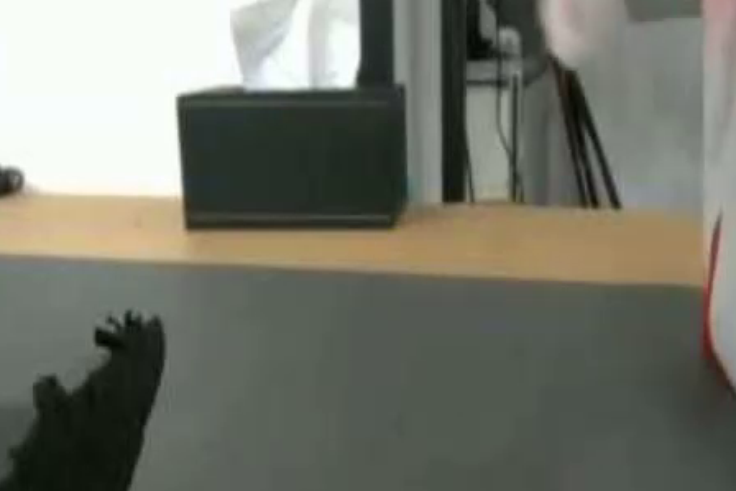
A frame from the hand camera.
Longest side of the black tissue box — how long, in mm? -> 210 mm
